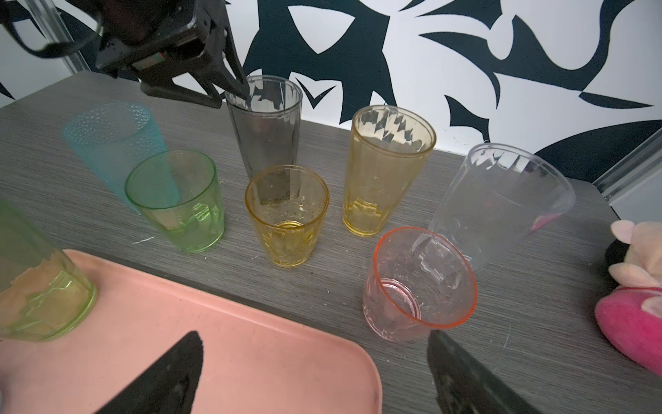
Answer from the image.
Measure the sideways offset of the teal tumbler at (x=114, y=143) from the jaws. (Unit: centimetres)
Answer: From here, 19.3 centimetres to the left.
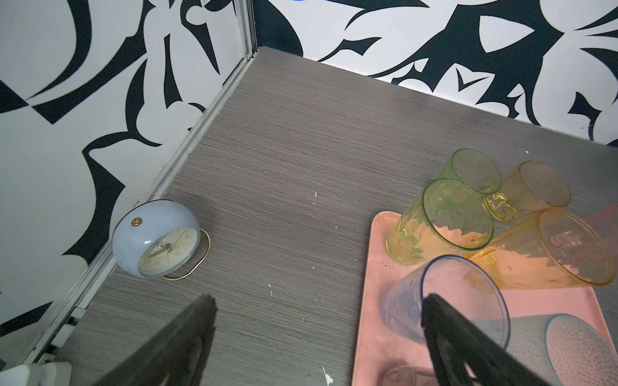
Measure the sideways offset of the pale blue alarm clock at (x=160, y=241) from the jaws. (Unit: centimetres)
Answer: From here, 18.2 centimetres to the left.
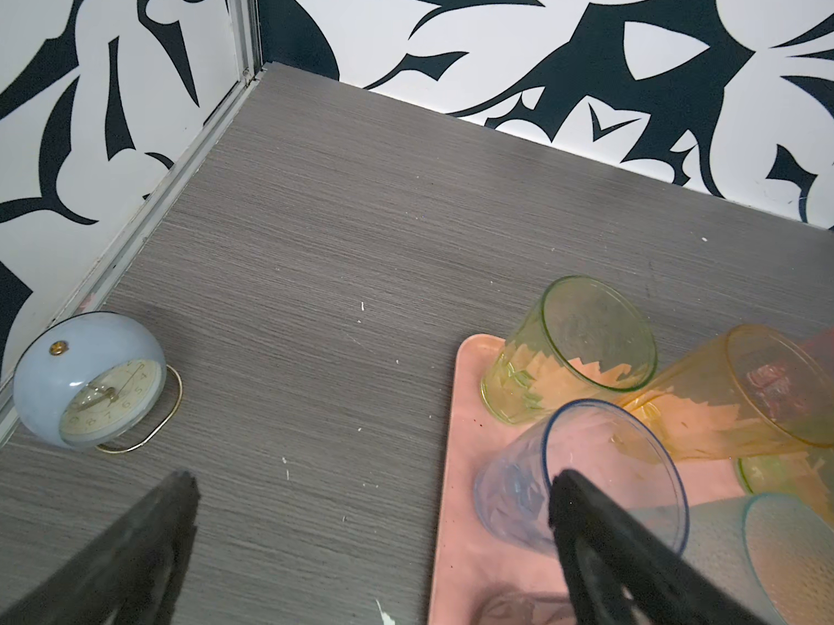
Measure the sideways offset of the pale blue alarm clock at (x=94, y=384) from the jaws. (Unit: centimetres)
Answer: From here, 18.3 centimetres to the left.
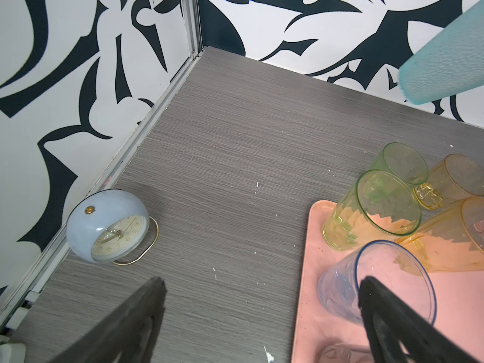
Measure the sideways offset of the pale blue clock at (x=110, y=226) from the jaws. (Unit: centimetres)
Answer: From here, 18.1 centimetres to the left.
